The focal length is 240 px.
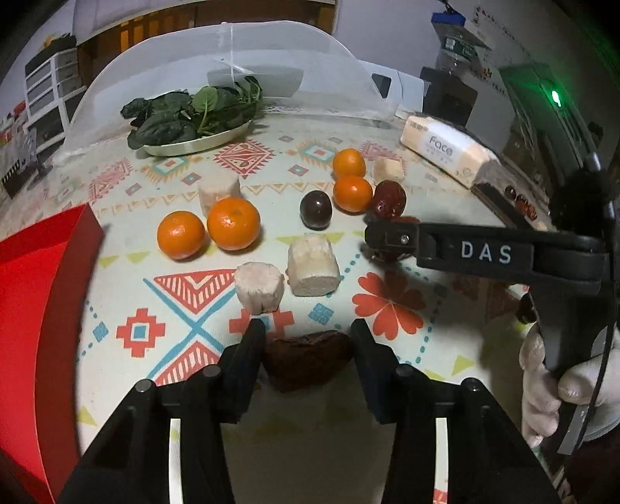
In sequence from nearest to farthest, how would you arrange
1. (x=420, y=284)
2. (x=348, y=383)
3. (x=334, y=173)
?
(x=348, y=383) → (x=420, y=284) → (x=334, y=173)

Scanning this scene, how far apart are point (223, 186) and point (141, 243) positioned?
0.268 feet

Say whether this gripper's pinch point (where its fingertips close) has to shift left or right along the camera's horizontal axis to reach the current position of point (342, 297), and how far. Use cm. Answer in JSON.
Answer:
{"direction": "right", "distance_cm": 2.2}

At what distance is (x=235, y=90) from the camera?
9.96 inches

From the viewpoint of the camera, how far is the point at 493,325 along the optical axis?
147mm

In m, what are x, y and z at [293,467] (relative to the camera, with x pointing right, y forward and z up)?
(-0.007, 0.084, -0.100)

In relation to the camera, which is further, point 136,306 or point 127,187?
point 127,187

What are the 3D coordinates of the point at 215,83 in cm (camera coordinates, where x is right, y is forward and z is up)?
(-15.7, 29.7, 30.4)

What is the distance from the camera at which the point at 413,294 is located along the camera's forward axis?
157 millimetres

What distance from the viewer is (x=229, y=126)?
24.3 centimetres

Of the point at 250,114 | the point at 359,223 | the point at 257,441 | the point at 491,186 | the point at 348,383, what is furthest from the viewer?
the point at 491,186

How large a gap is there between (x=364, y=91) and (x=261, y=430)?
479 mm

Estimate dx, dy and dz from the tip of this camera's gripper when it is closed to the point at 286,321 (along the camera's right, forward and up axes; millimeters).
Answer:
(-12, 4, 1)

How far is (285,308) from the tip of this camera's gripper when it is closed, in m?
0.018

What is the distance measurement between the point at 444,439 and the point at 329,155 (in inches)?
11.78

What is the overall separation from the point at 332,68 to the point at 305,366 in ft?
1.536

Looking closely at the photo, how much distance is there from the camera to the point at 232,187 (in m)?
0.162

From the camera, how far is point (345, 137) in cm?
31.7

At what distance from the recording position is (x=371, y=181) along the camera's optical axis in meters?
0.244

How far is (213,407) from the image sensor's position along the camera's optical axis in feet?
0.198

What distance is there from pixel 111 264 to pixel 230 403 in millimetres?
155

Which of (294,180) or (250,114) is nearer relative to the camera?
(294,180)

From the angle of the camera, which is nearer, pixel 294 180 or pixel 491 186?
pixel 294 180

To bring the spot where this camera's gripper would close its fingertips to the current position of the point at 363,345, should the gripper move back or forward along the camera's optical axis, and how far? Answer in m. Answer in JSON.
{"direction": "back", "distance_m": 0.036}

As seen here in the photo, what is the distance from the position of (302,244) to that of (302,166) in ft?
0.461

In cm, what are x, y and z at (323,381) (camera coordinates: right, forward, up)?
(0.8, 11.4, -6.2)

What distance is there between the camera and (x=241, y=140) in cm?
27.5
